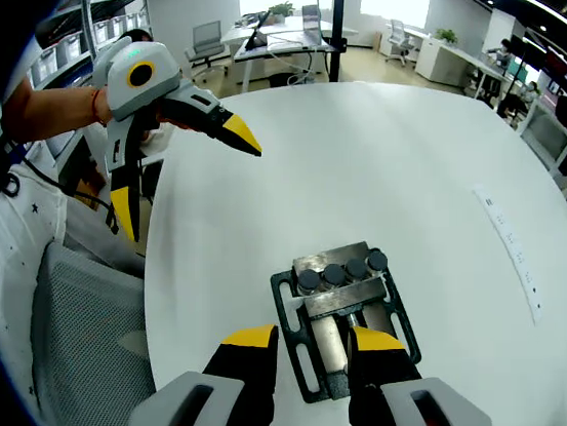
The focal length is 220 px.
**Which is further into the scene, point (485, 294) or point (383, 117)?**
That would be point (383, 117).

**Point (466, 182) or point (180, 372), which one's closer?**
Point (180, 372), by the look of it.

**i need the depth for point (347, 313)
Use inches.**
The depth is 7.2 inches.

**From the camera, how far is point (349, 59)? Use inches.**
Around 109.4 inches.

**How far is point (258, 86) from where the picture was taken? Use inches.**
86.8 inches.

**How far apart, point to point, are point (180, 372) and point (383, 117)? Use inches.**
Roughly 23.3 inches.

